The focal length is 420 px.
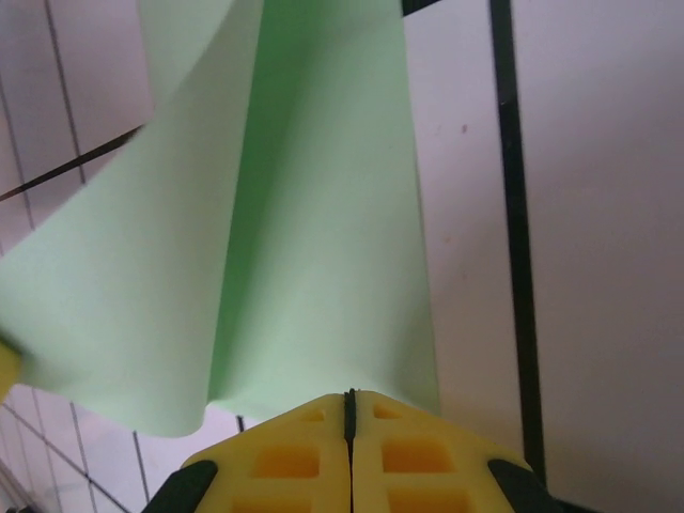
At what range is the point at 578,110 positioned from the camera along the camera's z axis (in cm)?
6.7

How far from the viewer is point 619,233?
66 millimetres

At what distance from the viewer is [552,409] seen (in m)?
0.078

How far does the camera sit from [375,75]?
89mm

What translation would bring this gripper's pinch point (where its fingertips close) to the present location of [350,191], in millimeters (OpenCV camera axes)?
(0, -51, 6)

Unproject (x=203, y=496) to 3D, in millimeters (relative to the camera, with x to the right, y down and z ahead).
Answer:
(-19, 32, 56)

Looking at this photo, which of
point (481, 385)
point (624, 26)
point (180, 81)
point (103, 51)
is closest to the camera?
point (624, 26)

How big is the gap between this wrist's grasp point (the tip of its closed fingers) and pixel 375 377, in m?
0.014

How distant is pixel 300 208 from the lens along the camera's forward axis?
11.1 cm

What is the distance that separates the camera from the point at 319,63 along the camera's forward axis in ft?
0.323

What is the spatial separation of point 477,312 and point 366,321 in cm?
2.9

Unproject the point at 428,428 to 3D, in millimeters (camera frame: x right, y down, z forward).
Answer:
(15, 29, 73)

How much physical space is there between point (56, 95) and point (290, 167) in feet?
0.543

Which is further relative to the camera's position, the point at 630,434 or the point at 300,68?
the point at 300,68

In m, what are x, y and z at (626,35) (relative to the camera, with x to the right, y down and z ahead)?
(0.042, -0.033, 0.061)

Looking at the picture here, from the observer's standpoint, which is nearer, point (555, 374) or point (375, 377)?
point (555, 374)

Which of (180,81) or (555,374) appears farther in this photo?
(180,81)

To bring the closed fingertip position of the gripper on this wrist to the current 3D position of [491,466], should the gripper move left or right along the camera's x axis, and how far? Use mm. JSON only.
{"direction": "right", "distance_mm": 20}

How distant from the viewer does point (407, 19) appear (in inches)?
3.24

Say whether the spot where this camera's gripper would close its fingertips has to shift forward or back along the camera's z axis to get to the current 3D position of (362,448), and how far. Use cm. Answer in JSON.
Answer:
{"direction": "back", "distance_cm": 2.6}

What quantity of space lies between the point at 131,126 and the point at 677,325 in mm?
175

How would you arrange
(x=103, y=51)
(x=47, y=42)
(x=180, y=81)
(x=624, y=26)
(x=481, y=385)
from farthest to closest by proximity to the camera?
(x=47, y=42) → (x=103, y=51) → (x=180, y=81) → (x=481, y=385) → (x=624, y=26)

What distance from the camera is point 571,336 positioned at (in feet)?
0.242

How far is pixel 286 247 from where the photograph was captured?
117 millimetres

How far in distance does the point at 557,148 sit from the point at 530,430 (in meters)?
0.053

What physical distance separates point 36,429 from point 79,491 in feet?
0.311

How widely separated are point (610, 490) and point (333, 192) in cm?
8.1
